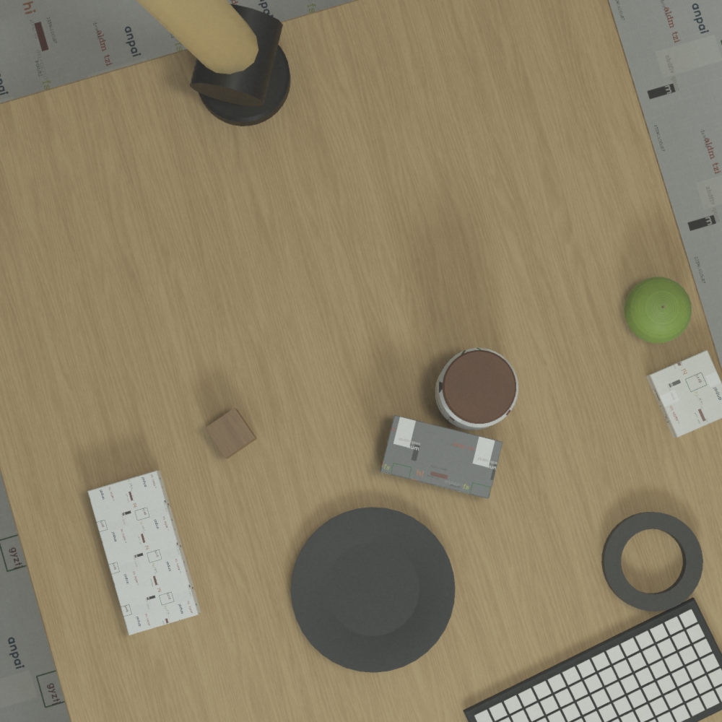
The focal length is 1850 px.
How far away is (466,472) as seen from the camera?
6.935 ft

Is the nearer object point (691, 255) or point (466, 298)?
point (466, 298)

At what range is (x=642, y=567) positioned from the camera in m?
2.177

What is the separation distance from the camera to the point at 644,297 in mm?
2132

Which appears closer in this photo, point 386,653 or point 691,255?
point 386,653

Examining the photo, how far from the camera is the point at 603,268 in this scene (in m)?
2.200

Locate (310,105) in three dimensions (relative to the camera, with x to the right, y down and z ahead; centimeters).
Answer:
(-6.1, -30.6, 221.4)

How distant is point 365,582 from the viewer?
2.173 meters

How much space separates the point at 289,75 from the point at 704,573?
765 mm

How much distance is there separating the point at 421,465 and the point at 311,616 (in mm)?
225

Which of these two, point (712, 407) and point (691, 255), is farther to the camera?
point (691, 255)

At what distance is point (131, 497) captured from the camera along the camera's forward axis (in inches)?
84.46

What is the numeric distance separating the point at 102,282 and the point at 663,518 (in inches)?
28.23

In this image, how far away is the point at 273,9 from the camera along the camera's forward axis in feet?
10.414

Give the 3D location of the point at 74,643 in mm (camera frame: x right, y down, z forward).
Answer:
(-337, 332, 2173)

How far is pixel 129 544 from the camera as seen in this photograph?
7.027 ft

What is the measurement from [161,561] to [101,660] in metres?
0.145
